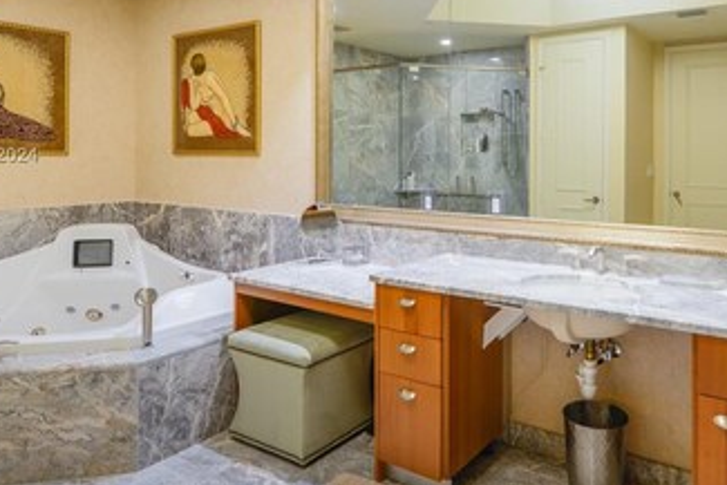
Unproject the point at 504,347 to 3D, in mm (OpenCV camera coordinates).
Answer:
(694, 480, 2658)

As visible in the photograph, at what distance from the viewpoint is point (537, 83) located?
8.06 ft

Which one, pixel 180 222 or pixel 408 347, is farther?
pixel 180 222

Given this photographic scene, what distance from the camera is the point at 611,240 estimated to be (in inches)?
87.2

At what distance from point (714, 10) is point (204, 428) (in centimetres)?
297

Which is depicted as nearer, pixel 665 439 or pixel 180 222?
pixel 665 439

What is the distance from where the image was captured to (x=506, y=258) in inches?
100

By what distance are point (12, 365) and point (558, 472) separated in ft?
7.70

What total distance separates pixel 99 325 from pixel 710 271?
11.4 feet

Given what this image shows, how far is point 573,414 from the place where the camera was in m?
2.36

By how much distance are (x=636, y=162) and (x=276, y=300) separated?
1.83 metres

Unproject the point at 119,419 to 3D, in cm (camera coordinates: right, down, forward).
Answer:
(-99, 72, 279)

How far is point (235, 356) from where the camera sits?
294 centimetres

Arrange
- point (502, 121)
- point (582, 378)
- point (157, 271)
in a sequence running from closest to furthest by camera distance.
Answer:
point (582, 378) < point (502, 121) < point (157, 271)

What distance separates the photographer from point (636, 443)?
2.32 metres

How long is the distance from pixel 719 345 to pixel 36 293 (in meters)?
3.77

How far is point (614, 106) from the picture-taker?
2.20m

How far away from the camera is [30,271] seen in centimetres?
392

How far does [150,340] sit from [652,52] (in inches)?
102

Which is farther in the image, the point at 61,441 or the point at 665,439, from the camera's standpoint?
the point at 61,441

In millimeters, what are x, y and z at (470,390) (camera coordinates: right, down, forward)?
(488, 609, 2452)

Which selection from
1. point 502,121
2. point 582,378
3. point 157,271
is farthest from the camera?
point 157,271

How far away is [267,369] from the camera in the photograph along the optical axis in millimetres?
2812
